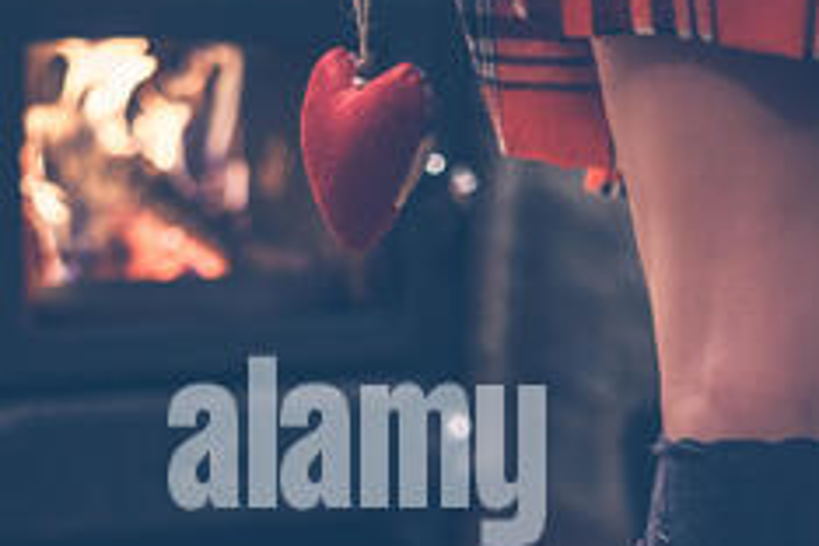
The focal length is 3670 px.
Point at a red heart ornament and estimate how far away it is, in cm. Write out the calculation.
Position in the image: (365, 145)
Edge pixels: (355, 57), (358, 250)
Size in the image = sqrt((358 - 355)**2 + (250 - 57)**2) = 193 px
True size ~ 10.9 cm
Distance = focal length * true size / size in the image = 3670 * 10.9 / 193 = 207.3 cm
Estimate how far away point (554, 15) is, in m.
1.944
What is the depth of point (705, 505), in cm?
195.4
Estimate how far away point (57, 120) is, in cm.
291.9
